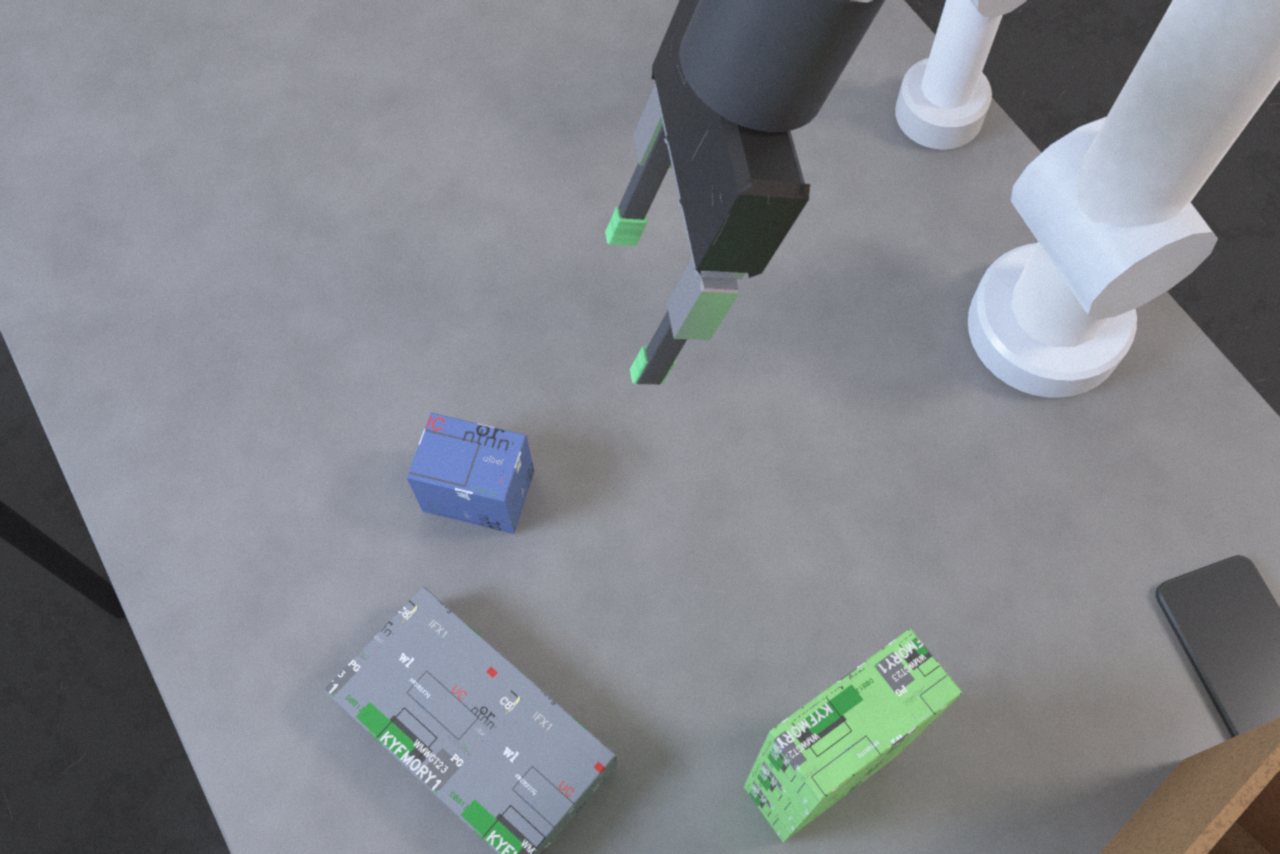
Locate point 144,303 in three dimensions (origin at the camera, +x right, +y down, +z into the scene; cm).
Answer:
(-36.4, -9.1, 91.2)

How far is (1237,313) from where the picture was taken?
165.8 centimetres

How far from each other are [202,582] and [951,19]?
640 millimetres

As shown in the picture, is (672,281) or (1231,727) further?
(672,281)

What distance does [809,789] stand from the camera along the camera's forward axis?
59.6 cm

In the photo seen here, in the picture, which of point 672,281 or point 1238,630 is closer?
point 1238,630

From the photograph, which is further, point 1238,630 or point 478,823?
point 1238,630

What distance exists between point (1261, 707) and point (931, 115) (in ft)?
1.546

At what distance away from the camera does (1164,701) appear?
30.99 inches

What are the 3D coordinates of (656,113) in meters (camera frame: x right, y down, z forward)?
(0.007, -0.140, 0.554)

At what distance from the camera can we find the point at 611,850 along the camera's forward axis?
2.467ft

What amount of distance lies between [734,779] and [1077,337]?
373 mm

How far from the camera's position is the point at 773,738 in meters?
0.603

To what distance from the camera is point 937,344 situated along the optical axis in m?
0.894

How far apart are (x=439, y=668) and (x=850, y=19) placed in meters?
0.484

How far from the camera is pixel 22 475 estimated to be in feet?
5.158

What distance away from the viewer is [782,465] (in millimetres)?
856
